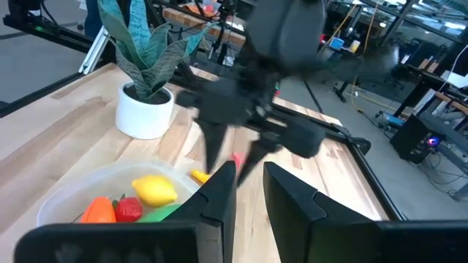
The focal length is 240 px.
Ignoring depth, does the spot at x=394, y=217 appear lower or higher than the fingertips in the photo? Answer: lower
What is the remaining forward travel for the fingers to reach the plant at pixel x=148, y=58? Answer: 297 millimeters
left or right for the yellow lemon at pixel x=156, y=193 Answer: left
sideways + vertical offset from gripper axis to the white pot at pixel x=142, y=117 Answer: 167 millimeters left / 68 millimeters down
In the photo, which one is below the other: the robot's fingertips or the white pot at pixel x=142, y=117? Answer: the robot's fingertips
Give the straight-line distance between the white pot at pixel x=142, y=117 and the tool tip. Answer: 348 millimeters
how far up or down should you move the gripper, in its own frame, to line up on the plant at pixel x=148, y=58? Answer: 30 millimeters up
